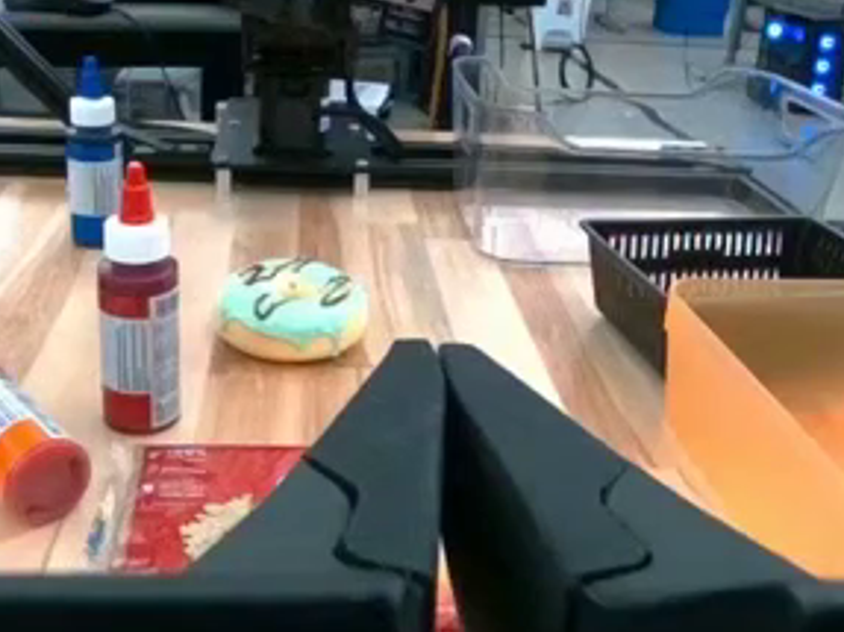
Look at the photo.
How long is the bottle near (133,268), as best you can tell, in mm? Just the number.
120

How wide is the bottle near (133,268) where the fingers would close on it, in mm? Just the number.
32

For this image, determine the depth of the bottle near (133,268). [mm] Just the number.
397

